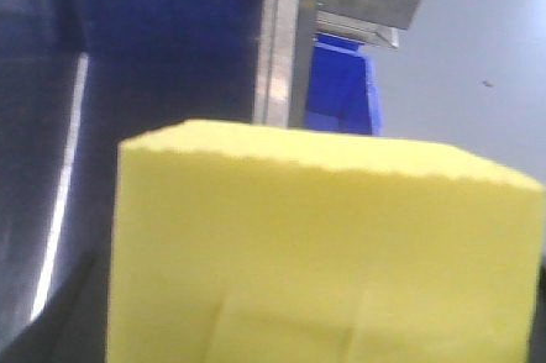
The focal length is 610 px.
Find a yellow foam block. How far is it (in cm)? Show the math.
Location: (321, 282)
Opposite edges: (110, 279), (535, 297)
Size in pixels = √((535 - 110)² + (297 - 279)²) = 425 px
True size ≈ 5.4 cm
Depth = focal length · true size / size in pixels = 610 · 5.4 / 425 = 7.8 cm
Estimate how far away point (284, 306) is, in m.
0.08
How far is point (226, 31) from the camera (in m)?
0.58
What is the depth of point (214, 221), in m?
0.07
